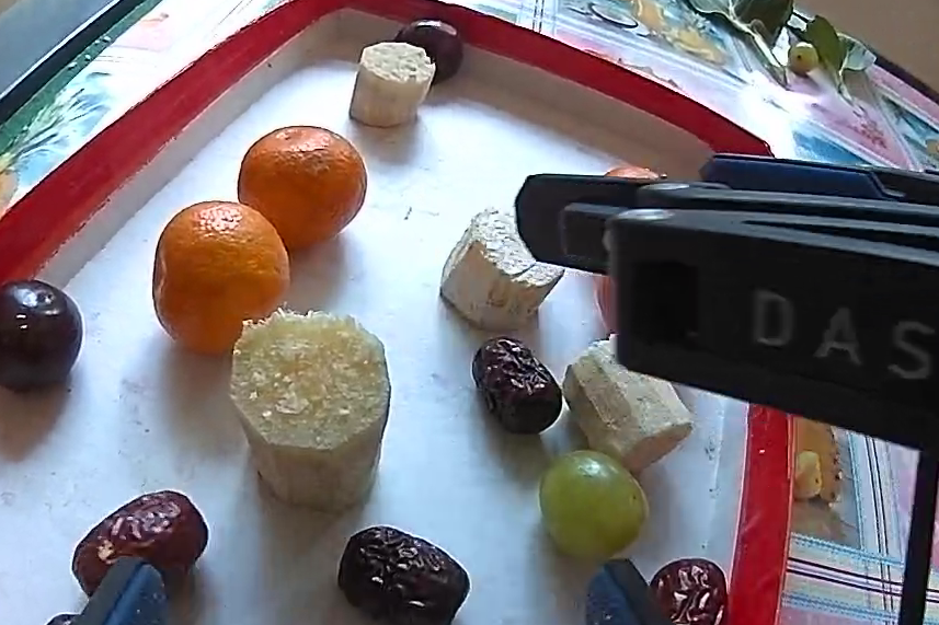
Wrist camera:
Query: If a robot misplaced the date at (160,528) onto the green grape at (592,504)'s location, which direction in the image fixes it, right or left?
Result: left
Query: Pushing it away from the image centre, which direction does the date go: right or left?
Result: left
